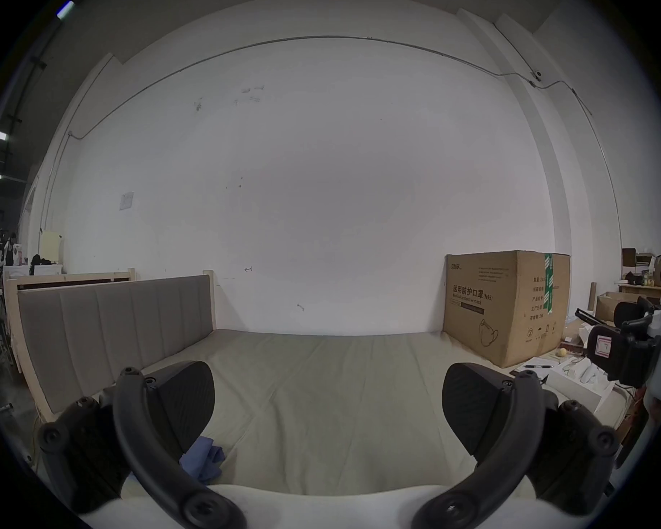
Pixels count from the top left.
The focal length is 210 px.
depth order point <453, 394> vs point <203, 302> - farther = point <203, 302>
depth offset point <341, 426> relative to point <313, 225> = -0.78 metres
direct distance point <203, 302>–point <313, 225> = 0.81 metres
